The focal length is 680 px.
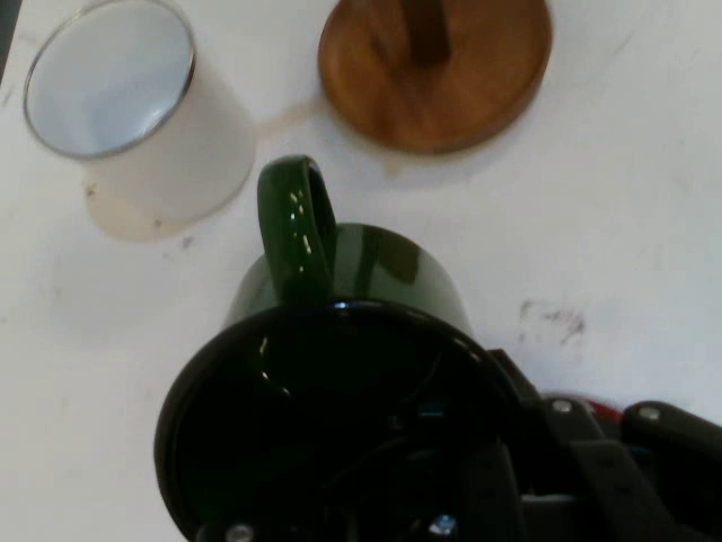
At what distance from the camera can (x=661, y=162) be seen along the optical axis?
394mm

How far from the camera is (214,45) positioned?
0.51 m

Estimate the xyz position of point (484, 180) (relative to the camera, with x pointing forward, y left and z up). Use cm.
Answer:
(41.7, -7.5, 5.6)

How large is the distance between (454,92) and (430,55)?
2.7cm

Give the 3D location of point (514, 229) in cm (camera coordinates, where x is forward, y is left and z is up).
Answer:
(40.1, -9.0, 2.4)

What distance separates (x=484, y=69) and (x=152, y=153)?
8.11 inches

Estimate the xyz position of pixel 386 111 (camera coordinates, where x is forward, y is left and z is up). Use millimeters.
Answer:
(435, -16, 102)

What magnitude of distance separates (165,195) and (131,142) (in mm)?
69

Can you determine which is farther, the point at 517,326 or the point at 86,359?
the point at 86,359

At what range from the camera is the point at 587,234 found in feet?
1.28

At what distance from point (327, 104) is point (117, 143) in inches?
6.13

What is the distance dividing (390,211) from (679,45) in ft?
0.66

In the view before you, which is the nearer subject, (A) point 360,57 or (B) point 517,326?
(B) point 517,326

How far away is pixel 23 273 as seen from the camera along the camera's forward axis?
0.48 meters

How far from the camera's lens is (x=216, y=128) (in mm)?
406

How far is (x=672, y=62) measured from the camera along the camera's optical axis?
41.2cm

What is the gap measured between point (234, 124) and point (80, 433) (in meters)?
0.21

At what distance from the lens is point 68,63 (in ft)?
1.27

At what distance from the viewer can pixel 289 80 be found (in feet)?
1.58

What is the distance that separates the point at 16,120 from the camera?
53.2cm

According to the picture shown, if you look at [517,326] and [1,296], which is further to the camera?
[1,296]
